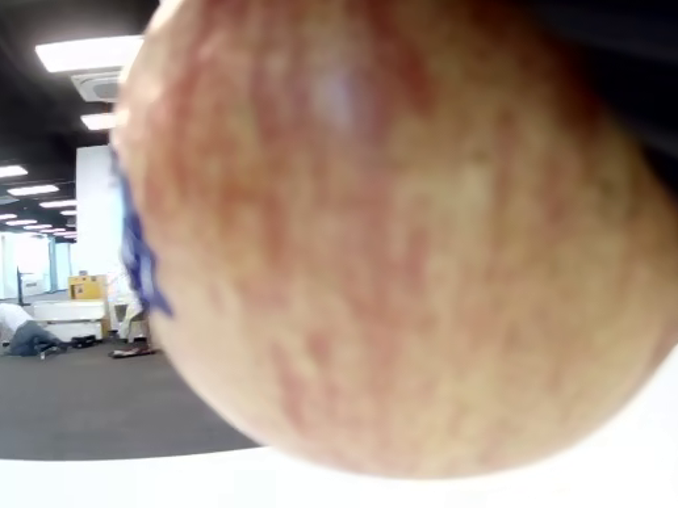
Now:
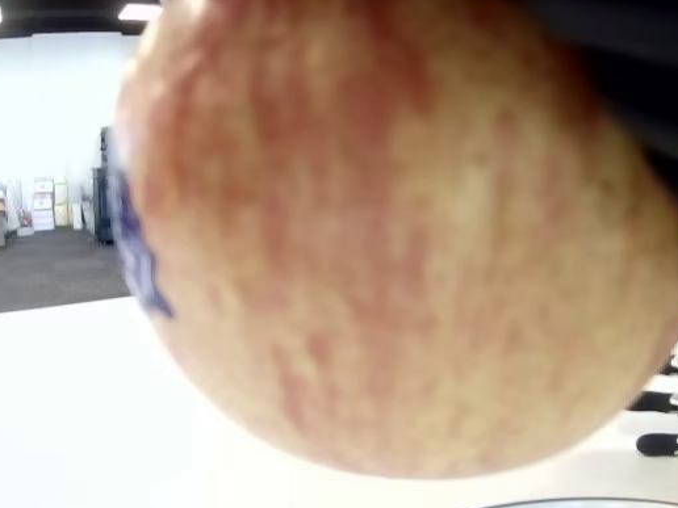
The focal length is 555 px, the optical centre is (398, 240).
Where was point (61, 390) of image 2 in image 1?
out of view
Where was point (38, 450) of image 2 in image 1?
out of view
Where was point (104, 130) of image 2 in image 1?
hidden
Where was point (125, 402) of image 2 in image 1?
out of view
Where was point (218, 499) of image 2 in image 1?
out of view
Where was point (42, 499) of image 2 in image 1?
out of view
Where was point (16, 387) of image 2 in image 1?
out of view
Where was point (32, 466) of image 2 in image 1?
out of view
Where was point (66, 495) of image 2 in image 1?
out of view
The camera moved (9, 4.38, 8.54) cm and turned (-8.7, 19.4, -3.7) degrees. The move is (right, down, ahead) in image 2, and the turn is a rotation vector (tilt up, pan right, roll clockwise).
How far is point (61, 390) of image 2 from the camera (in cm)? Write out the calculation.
Match in image 1: out of view, so can't triangulate
Depth: about 32.3 cm
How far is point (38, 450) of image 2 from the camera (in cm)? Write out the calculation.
Match in image 1: out of view, so can't triangulate
Depth: about 23.9 cm
